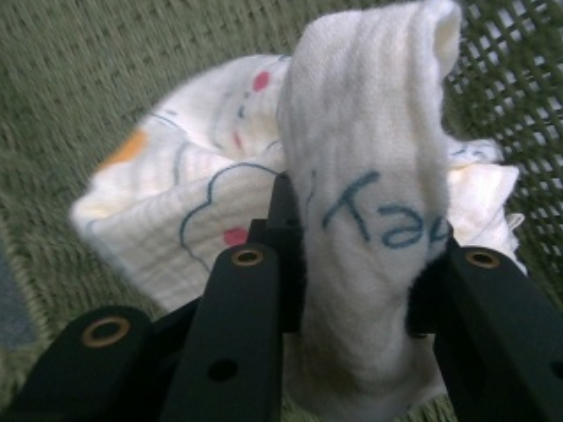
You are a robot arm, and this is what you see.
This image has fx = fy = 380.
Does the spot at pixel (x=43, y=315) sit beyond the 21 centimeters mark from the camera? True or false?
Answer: False
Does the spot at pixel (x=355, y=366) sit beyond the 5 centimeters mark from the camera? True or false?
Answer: True
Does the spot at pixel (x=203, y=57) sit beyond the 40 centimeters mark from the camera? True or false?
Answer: False
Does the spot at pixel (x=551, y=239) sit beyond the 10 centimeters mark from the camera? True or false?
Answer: True
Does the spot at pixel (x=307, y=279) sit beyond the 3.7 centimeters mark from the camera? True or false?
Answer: True
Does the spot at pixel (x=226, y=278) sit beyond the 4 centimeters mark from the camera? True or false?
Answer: True
